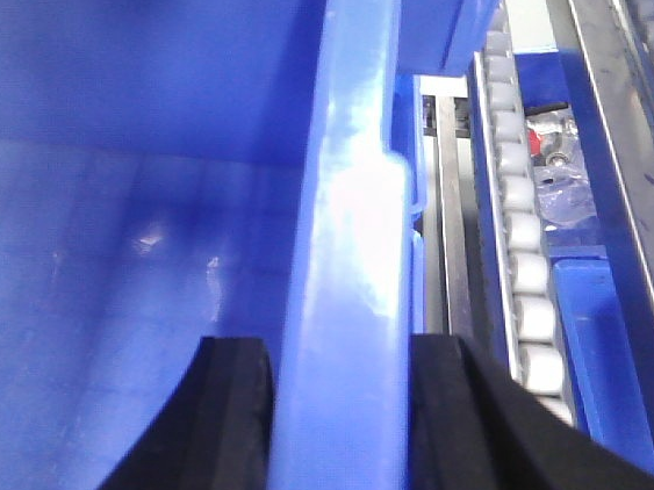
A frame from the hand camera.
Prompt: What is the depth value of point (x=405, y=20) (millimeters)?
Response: approx. 219 mm

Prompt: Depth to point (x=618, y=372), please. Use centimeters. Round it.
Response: approx. 87 cm

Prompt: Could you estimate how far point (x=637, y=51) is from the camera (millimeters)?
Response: approx. 482 mm

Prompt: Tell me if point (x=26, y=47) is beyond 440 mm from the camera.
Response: nope

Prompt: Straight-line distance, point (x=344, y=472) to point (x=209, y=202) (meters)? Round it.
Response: approx. 0.23 m

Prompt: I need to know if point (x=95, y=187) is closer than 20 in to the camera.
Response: yep

